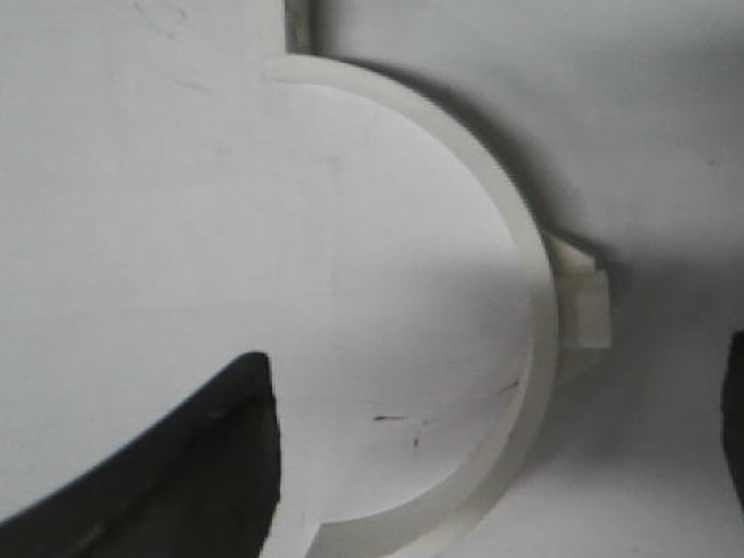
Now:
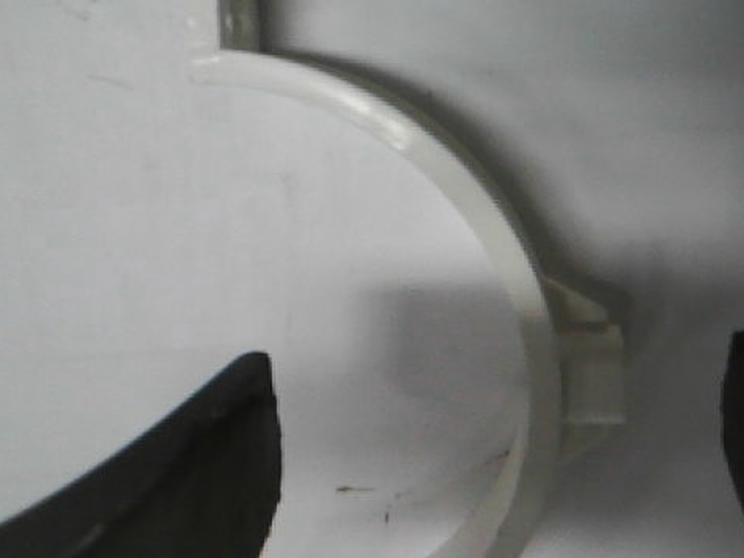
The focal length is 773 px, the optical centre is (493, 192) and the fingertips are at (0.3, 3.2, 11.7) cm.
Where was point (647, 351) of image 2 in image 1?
[630, 295]
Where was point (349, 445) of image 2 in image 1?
[385, 381]
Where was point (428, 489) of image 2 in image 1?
[450, 416]
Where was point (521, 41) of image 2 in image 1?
[521, 47]
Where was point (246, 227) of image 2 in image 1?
[300, 201]
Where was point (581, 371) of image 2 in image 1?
[573, 307]
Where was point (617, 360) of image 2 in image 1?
[604, 297]
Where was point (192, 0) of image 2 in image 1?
[265, 17]
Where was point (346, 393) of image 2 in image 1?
[382, 338]
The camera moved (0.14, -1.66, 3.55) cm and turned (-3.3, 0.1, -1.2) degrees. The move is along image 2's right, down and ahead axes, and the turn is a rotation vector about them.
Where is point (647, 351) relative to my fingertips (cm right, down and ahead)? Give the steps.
Match in image 1: (630, 295)
Lens distortion: small
Without the rotation = (630, 295) rotated by (3.3, -0.1, 1.2) degrees = (626, 253)
Shift in y = 253 − 351 = -98 px
Pixels from centre = 253 − 192 = 61 px
Depth = (focal length × move down − pixels from centre × move ahead) ÷ shift = (773 × (-1.66) − 61 × 3.55) ÷ (-98) = (-1283.18 − 216.55) ÷ (-98) = -1499.73 ÷ (-98) = 15.3 cm
Right of the camera = (x − centre x) × depth ÷ focal length = (647 − 493) × 15.3 ÷ 773 = 3.0 cm
Down from the camera = (y − centre y) × depth ÷ focal length = (351 − 192) × 15.3 ÷ 773 = 3.1 cm
Offset = (right, down, depth) − fingertips = (3.0, 3.1, 15.3) − (0.3, 3.2, 11.7) = (2.7, -0.1, 3.6) cm
Would closing now pinch that exact spot? no
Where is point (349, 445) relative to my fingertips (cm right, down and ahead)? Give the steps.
Match in image 1: (385, 381)
Lens distortion: small
Without the rotation = (385, 381) rotated by (3.3, -0.1, 1.2) degrees = (382, 332)
Shift in y = 332 − 445 = -113 px
Pixels from centre = 332 − 192 = 140 px
Depth = (focal length × move down − pixels from centre × move ahead) ÷ shift = (773 × (-1.66) − 140 × 3.55) ÷ (-113) = (-1283.18 − 497) ÷ (-113) = -1780.18 ÷ (-113) = 15.8 cm
Right of the camera = (x − centre x) × depth ÷ focal length = (349 − 493) × 15.8 ÷ 773 = -2.9 cm
Down from the camera = (y − centre y) × depth ÷ focal length = (445 − 192) × 15.8 ÷ 773 = 5.2 cm
Offset = (right, down, depth) − fingertips = (-2.9, 5.2, 15.8) − (0.3, 3.2, 11.7) = (-3.2, 2.0, 4.1) cm
Would closing now pinch that exact spot? no
